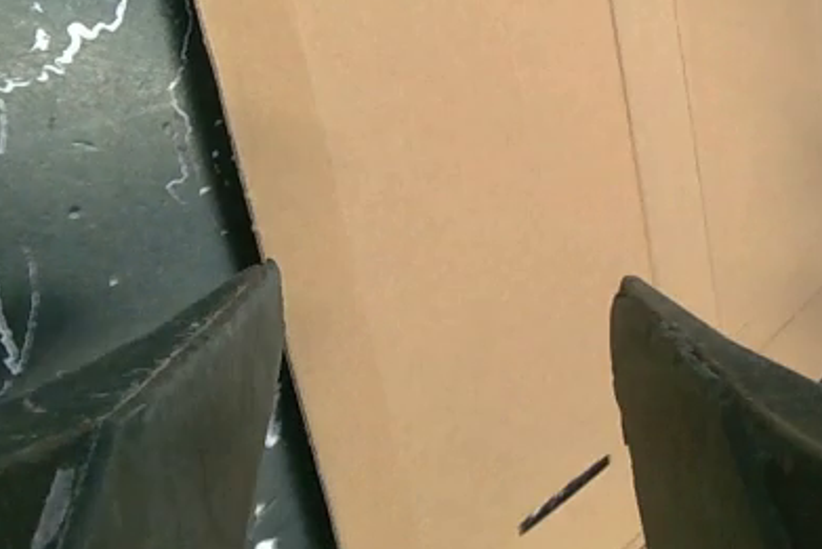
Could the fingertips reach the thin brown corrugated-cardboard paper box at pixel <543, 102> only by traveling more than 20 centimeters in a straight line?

No

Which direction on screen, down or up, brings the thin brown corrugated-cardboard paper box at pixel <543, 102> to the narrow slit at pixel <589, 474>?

down

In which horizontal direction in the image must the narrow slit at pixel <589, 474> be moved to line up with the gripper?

left

